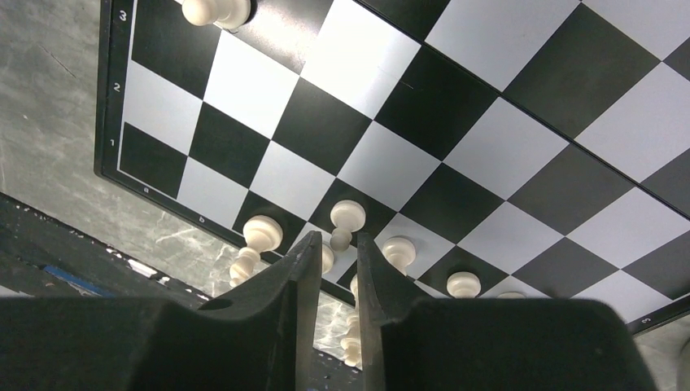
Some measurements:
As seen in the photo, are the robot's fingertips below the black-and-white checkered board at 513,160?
Yes.
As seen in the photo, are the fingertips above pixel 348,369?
Yes.
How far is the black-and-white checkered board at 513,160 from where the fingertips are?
~3.0 in.
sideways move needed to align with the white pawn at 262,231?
Left 1.5 in.
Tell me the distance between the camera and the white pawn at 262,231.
~6.7 in.
